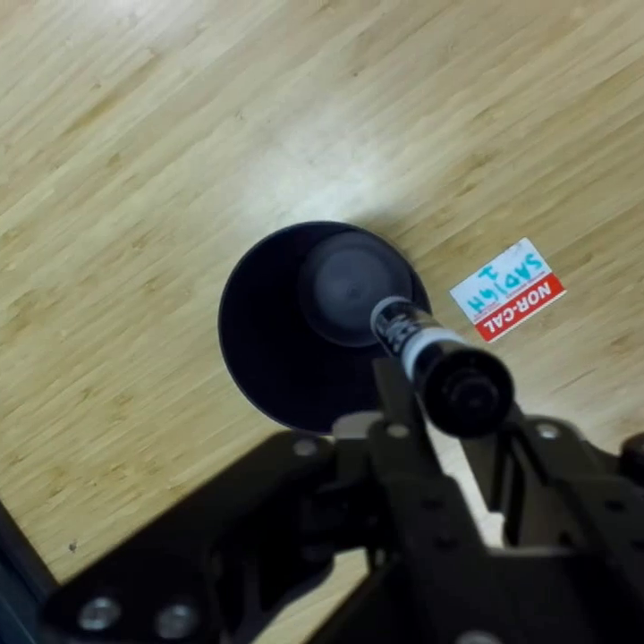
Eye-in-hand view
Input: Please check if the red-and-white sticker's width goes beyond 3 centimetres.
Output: yes
